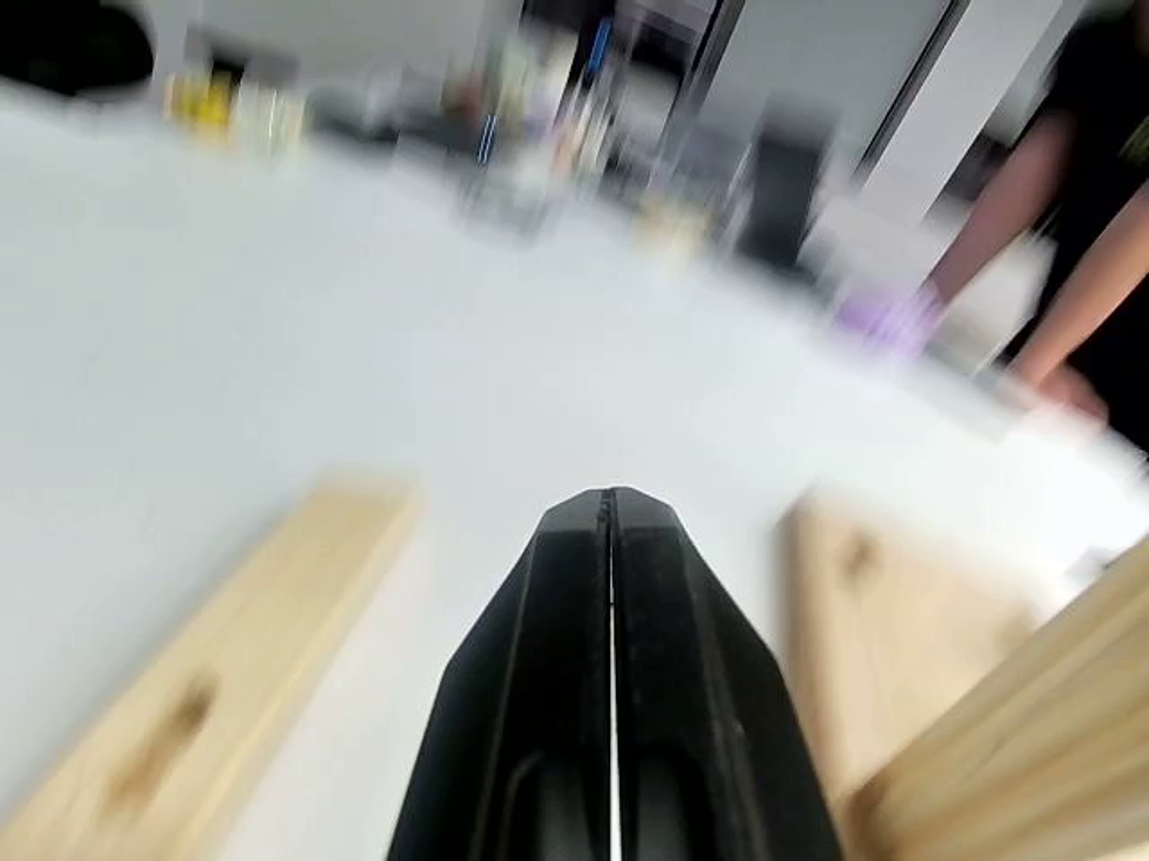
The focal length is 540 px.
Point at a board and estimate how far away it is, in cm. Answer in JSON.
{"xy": [157, 781], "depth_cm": 12.0}
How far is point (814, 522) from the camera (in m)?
0.296
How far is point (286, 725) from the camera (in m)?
0.145
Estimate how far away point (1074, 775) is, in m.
0.116
